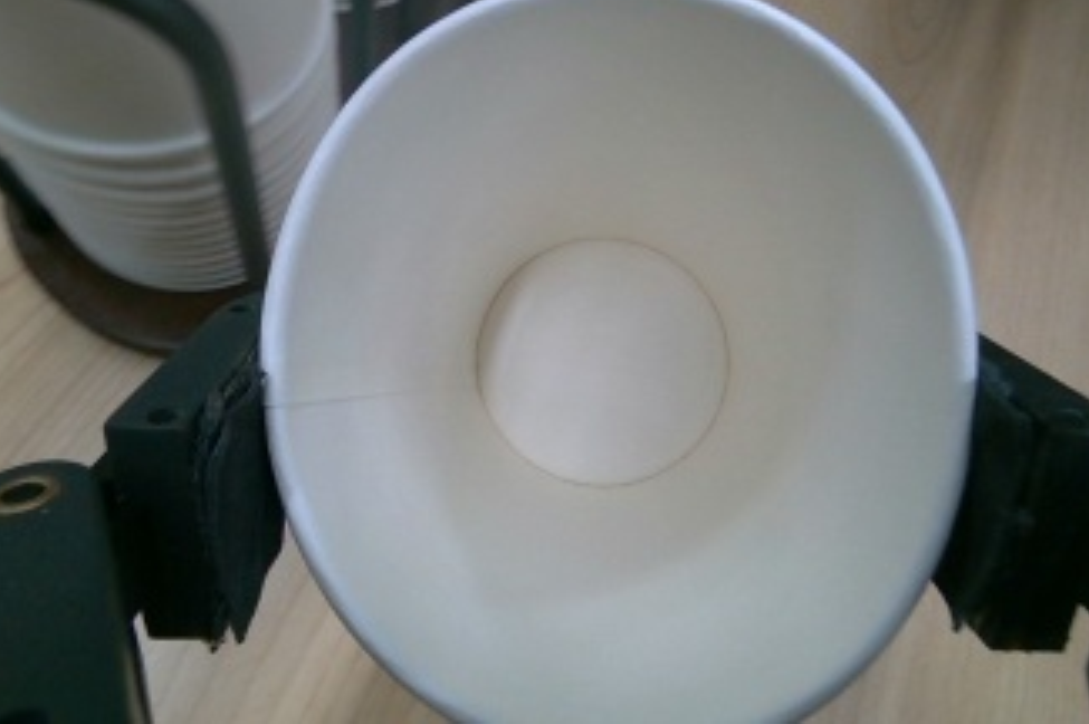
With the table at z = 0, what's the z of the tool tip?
3.6 inches
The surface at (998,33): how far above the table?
0.0 inches
